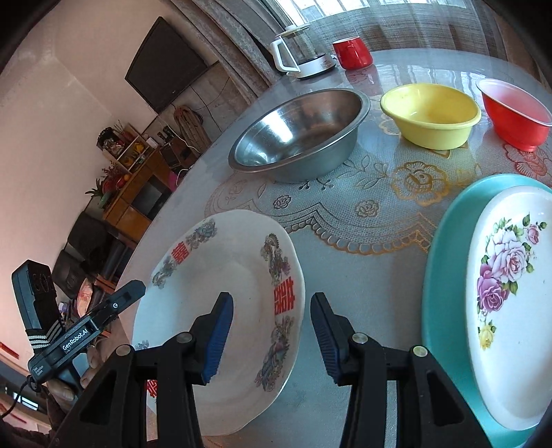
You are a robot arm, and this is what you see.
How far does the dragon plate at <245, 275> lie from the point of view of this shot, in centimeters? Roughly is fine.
approximately 18 cm
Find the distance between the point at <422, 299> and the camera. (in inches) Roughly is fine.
approximately 4 in
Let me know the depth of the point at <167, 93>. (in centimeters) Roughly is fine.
approximately 135 cm
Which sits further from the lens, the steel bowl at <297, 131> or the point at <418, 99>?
the steel bowl at <297, 131>
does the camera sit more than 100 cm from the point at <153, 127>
yes
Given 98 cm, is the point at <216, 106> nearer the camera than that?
no
